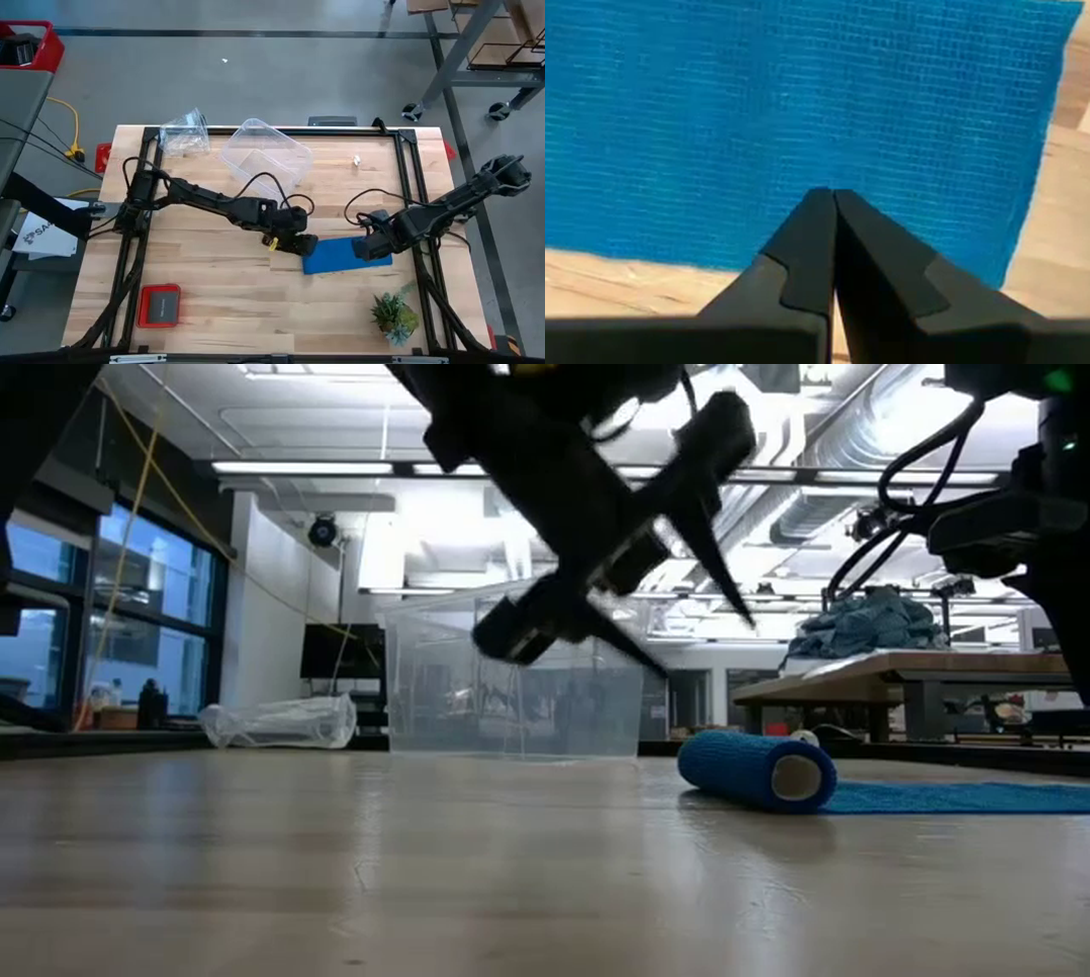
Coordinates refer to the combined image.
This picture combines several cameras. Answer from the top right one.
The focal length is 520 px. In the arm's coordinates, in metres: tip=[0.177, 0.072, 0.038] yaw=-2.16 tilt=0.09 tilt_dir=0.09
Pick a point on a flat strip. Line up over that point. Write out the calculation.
Flat strip: at (809, 157)
Spot straight below the gripper: (829, 136)
Gap right in the picture ≈ -0.006 m
Gap up in the picture ≈ -0.007 m
Picture right, in the arm's axes = (cos(yaw), sin(yaw)) = (cos(-2.16), sin(-2.16)) = (-0.556, -0.831)
Picture up, in the arm's axes = (-sin(yaw), cos(yaw)) = (0.831, -0.556)
Move = gap right × picture right + gap up × picture up = -0.006 × (-0.556, -0.831) + (-0.007) × (0.831, -0.556) = (-0.002, 0.009) m
Goal = tip + move = (0.177, 0.072) + (-0.002, 0.009) = (0.175, 0.081) m
Distance to move = √((-0.002)² + 0.009²) = 0.009 m
Lined up before moving (within 0.02 m)? 0.009 < 0.02, so yes
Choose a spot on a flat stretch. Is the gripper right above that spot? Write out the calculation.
Flat stretch: at (634, 105)
Spot straight below the gripper: (829, 136)
Gap right in the picture ≈ -0.060 m
Gap up in the picture ≈ 0.008 m
Picture right, in the arm's axes = (cos(yaw), sin(yaw)) = (cos(-2.16), sin(-2.16)) = (-0.556, -0.831)
Picture up, in the arm's axes = (-sin(yaw), cos(yaw)) = (0.831, -0.556)
Move = gap right × picture right + gap up × picture up = -0.060 × (-0.556, -0.831) + 0.008 × (0.831, -0.556) = (0.040, 0.045) m
Goal = tip + move = (0.177, 0.072) + (0.040, 0.045) = (0.217, 0.117) m
Distance to move = √(0.040² + 0.045²) = 0.060 m
Lined up (within 0.02 m)? 0.060 ≥ 0.02, so no
